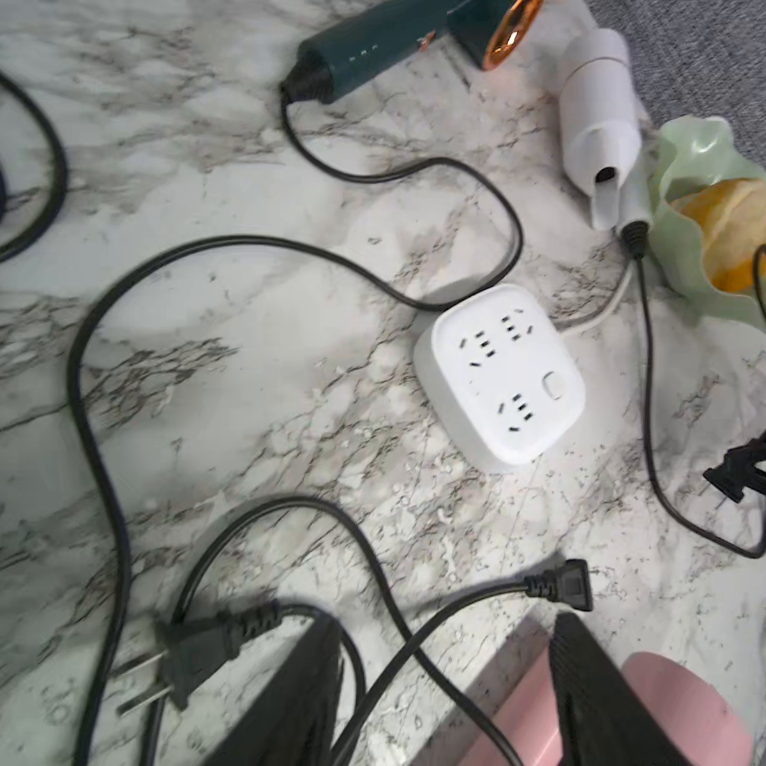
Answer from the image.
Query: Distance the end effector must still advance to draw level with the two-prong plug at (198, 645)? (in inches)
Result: Approx. 1.5 inches.
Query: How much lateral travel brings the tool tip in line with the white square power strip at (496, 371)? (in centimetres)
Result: Right 3.3 centimetres.
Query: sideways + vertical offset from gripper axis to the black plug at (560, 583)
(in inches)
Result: Right 2.8 inches, down 4.6 inches.
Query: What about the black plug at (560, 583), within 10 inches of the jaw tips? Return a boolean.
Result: True
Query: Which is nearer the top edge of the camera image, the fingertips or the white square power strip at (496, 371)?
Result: The white square power strip at (496, 371).
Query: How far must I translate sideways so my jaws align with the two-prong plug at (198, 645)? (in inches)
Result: Left 3.5 inches.
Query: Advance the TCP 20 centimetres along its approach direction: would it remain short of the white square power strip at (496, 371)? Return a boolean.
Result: False
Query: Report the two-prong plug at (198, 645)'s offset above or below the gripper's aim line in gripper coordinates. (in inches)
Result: Down 2.4 inches.
